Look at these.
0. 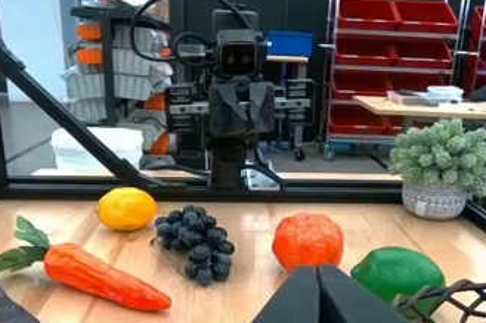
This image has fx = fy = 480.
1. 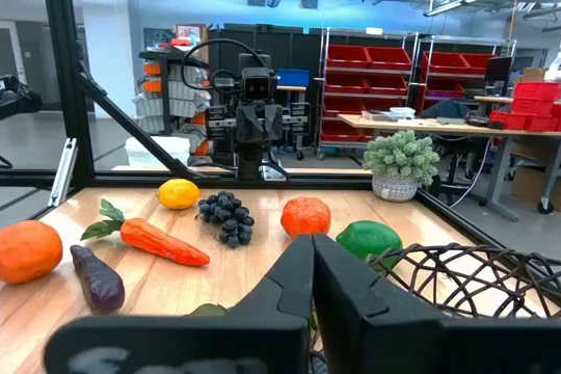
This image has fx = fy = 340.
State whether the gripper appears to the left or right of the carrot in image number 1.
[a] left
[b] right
[b]
